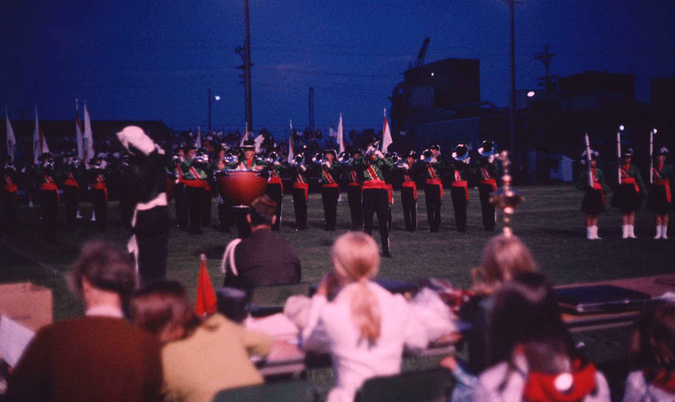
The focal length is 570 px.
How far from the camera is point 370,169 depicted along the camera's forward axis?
39.1 feet

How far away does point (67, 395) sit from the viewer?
2191mm

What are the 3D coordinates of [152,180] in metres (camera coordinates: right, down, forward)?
(-1.85, -0.20, 5.69)

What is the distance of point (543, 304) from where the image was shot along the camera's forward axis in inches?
93.1

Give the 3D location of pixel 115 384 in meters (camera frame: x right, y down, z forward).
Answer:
(-0.87, 0.71, 2.22)

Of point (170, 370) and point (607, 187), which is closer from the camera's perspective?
point (170, 370)

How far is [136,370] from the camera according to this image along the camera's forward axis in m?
2.27

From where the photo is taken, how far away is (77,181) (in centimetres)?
1571

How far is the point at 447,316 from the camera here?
334 cm

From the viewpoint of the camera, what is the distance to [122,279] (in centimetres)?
251

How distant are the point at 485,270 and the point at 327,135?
39.6 metres

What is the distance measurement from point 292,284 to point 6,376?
1.88 meters

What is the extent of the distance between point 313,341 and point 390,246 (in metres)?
9.10

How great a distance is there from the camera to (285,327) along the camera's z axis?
3471 millimetres

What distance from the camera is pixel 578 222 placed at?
1562cm

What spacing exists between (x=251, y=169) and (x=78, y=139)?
959 centimetres

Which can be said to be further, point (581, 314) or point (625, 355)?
point (625, 355)

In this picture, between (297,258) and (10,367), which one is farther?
(297,258)

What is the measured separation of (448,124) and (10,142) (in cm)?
3954

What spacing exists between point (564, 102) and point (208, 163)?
44497mm

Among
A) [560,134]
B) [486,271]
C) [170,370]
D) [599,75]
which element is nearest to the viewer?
[170,370]

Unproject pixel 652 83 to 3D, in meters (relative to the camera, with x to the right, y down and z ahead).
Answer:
(30.36, -11.32, 54.94)

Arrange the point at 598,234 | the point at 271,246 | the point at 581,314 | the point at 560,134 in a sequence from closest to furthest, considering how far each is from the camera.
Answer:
the point at 581,314
the point at 271,246
the point at 598,234
the point at 560,134
